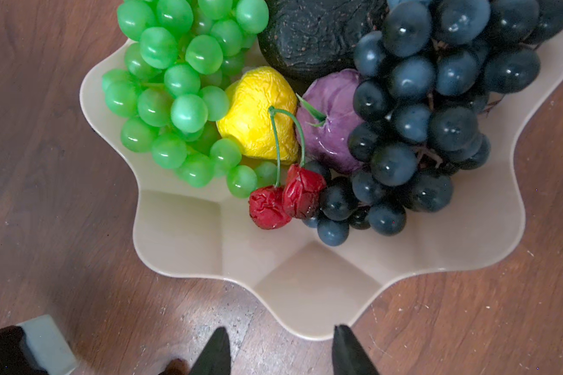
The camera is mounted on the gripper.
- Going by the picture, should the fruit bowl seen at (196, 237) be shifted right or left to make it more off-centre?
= left
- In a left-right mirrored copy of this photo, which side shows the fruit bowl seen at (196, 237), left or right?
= right
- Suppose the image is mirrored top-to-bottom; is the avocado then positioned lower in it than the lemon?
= yes
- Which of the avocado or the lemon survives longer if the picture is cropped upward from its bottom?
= the avocado
